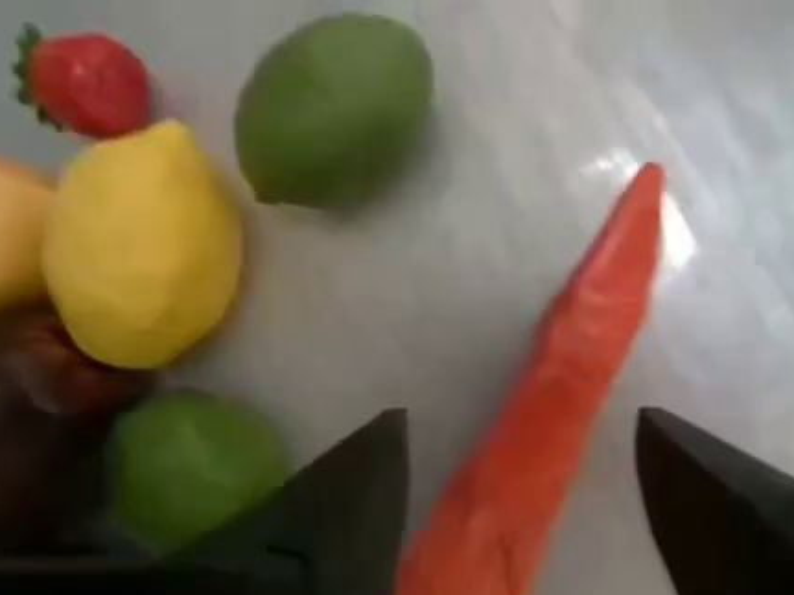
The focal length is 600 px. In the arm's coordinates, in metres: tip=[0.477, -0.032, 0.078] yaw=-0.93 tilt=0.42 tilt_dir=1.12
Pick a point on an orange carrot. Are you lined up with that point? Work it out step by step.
Orange carrot: at (546, 433)
Going straight down, the gripper lands at: (541, 408)
Error right in the picture ≈ 0.002 m
Error up in the picture ≈ -0.006 m
Picture right, in the arm's axes = (cos(yaw), sin(yaw)) = (cos(-0.93), sin(-0.93)) = (0.598, -0.802)
Picture up, in the arm's axes = (-sin(yaw), cos(yaw)) = (0.802, 0.598)
Move = error right × picture right + error up × picture up = 0.002 × (0.598, -0.802) + (-0.006) × (0.802, 0.598) = (-0.004, -0.005) m
New position = tip + move = (0.477, -0.032) + (-0.004, -0.005) = (0.473, -0.037) m
Length of the move = √((-0.004)² + (-0.005)²) = 0.006 m
Lined up (within 0.02 m)? 0.006 < 0.02, so yes
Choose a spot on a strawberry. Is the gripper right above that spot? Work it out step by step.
Strawberry: at (87, 80)
Going straight down, the gripper lands at: (541, 408)
Error right in the picture ≈ -0.132 m
Error up in the picture ≈ 0.094 m
Picture right, in the arm's axes = (cos(yaw), sin(yaw)) = (cos(-0.93), sin(-0.93)) = (0.598, -0.802)
Picture up, in the arm's axes = (-sin(yaw), cos(yaw)) = (0.802, 0.598)
Move = error right × picture right + error up × picture up = -0.132 × (0.598, -0.802) + 0.094 × (0.802, 0.598) = (-0.004, 0.162) m
New position = tip + move = (0.477, -0.032) + (-0.004, 0.162) = (0.473, 0.130) m
Length of the move = √((-0.004)² + 0.162²) = 0.162 m
Lined up (within 0.02 m)? 0.162 ≥ 0.02, so no
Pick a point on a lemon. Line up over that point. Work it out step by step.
Lemon: at (140, 240)
Going straight down, the gripper lands at: (541, 408)
Error right in the picture ≈ -0.103 m
Error up in the picture ≈ 0.043 m
Picture right, in the arm's axes = (cos(yaw), sin(yaw)) = (cos(-0.93), sin(-0.93)) = (0.598, -0.802)
Picture up, in the arm's axes = (-sin(yaw), cos(yaw)) = (0.802, 0.598)
Move = error right × picture right + error up × picture up = -0.103 × (0.598, -0.802) + 0.043 × (0.802, 0.598) = (-0.027, 0.108) m
New position = tip + move = (0.477, -0.032) + (-0.027, 0.108) = (0.450, 0.076) m
Length of the move = √((-0.027)² + 0.108²) = 0.111 m
Lined up to begin with (within 0.02 m)? 0.111 ≥ 0.02, so no
